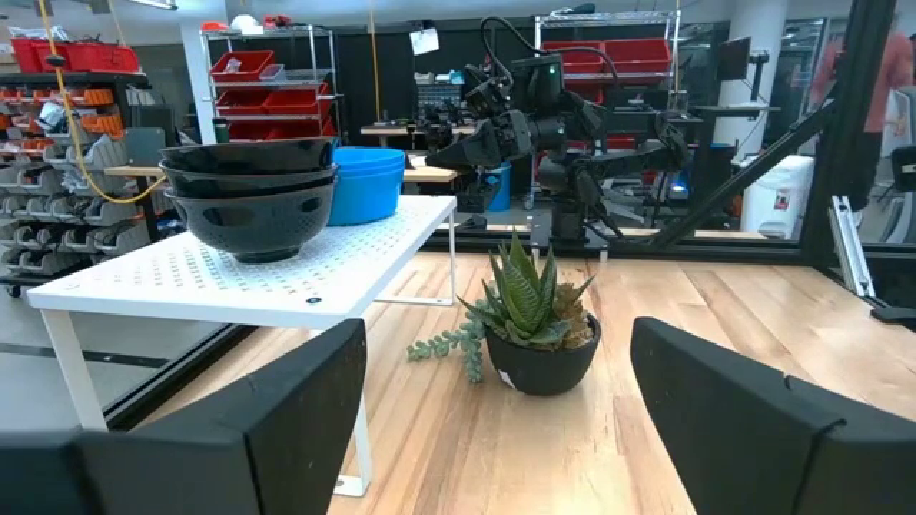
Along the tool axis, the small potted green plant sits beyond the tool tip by 238 mm.
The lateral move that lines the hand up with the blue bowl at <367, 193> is 102 mm left.
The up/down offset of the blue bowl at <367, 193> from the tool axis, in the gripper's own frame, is 34 mm down.
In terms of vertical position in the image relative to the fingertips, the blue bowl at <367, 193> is further up.
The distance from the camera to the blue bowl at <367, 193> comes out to 444 mm.
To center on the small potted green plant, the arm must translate right.
